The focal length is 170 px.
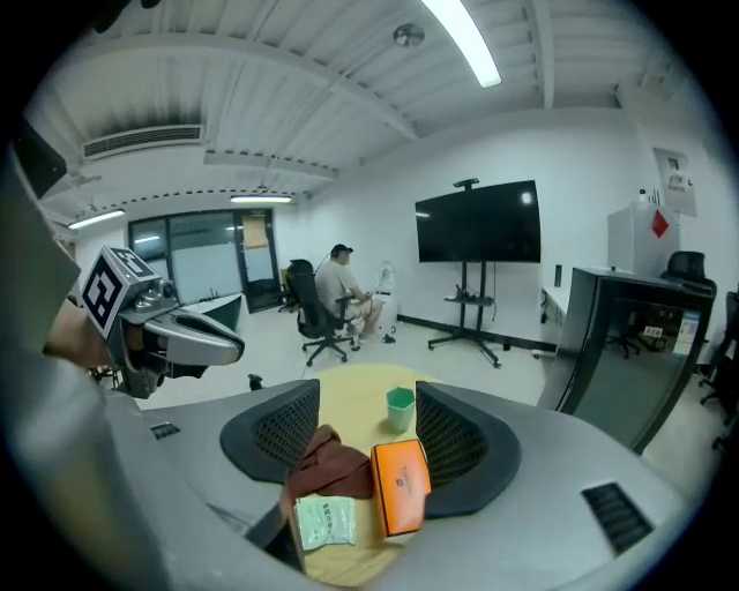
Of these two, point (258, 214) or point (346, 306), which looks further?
point (258, 214)

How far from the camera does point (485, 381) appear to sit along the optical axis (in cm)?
167.4

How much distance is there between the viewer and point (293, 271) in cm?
200.3

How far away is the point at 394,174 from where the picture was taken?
3.125m

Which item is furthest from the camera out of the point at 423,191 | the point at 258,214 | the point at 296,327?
the point at 258,214

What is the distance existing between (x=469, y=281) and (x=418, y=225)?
116.3 cm

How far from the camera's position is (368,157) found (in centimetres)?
349.9

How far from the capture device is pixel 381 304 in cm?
294.5

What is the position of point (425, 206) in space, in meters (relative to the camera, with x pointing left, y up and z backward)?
(-0.908, 1.368, -2.303)

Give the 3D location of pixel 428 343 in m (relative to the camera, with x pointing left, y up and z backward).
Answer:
(-0.997, -0.670, -2.526)

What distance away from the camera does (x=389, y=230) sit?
3.512 m

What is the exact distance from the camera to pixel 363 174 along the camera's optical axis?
368.5cm

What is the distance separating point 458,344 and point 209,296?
22.558 ft

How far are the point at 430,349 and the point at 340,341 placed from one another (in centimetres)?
144.7

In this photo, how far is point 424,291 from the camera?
3.224 meters

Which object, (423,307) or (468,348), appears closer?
(468,348)

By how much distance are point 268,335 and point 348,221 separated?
3.421 m
